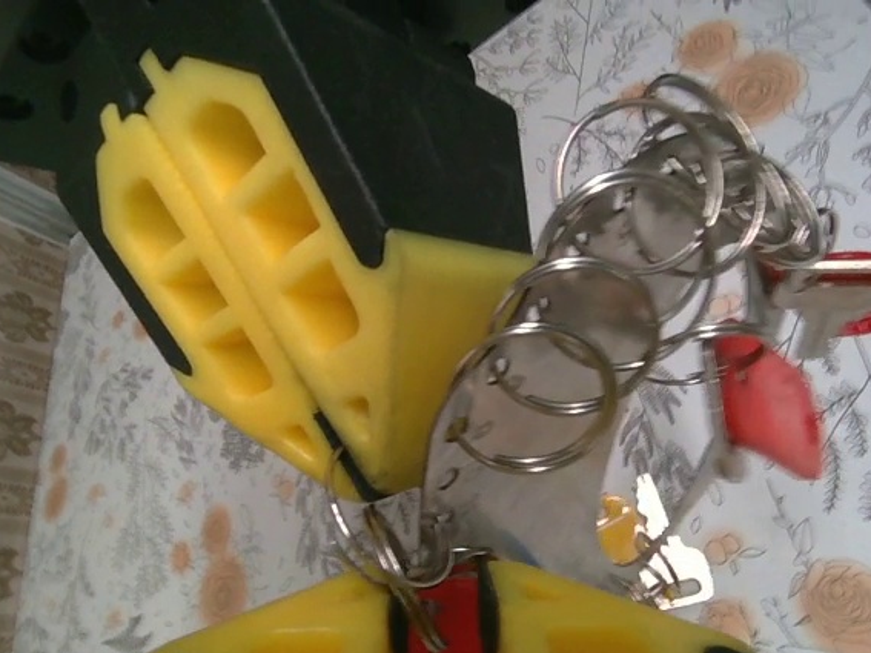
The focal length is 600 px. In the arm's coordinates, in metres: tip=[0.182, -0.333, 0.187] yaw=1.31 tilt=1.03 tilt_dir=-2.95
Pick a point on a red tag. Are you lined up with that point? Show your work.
Red tag: pixel (450, 595)
Going straight down, the gripper lands at: (445, 588)
Gap right in the image ≈ 0.000 m
Gap up in the image ≈ -0.001 m
Image right, in the arm's axes = (cos(yaw), sin(yaw)) = (cos(1.31), sin(1.31)) = (0.258, 0.966)
Image up, in the arm's axes = (-sin(yaw), cos(yaw)) = (-0.966, 0.258)
Move = gap right * image right + gap up * image up = 0.000 * (0.258, 0.966) + (-0.001) * (-0.966, 0.258) = (0.001, 0.000) m
Goal = tip + move = (0.182, -0.333) + (0.001, 0.000) = (0.183, -0.333) m
Distance to move = sqrt(0.001^2 + 0.000^2) = 0.001 m
Lined up (within 0.02 m)? 0.001 < 0.02, so yes
